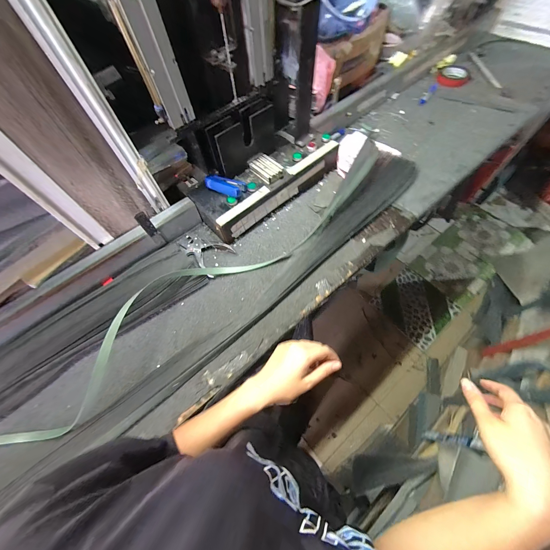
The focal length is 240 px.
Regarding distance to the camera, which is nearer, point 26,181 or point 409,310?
point 26,181

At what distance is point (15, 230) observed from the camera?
0.511 meters

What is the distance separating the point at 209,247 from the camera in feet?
2.202

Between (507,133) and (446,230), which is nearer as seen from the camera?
(507,133)

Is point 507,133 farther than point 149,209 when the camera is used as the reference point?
Yes

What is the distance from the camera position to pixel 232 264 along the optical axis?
66.4 centimetres

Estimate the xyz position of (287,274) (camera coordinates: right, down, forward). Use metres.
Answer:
(0.031, -0.002, 0.605)

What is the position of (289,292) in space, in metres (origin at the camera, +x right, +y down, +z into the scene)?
(0.035, 0.044, 0.596)

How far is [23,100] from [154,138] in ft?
0.909

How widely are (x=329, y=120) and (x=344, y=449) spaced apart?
4.977ft

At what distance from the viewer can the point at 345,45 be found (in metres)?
0.788

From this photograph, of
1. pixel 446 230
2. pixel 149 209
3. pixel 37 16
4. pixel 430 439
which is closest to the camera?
pixel 37 16

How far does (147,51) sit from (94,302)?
0.528 meters

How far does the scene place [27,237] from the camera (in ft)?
1.698

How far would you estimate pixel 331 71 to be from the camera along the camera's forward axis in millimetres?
774

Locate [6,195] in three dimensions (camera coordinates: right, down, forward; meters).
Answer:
(-0.537, -0.159, 0.485)

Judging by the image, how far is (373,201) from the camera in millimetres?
712

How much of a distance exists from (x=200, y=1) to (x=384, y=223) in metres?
0.664

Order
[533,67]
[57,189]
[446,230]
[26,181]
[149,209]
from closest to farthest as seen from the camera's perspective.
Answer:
[26,181], [57,189], [149,209], [533,67], [446,230]

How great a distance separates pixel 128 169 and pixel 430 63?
4.392ft

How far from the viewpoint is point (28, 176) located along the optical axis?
1.345 ft

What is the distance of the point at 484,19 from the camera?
120.2 cm

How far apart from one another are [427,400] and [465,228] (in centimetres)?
148.3
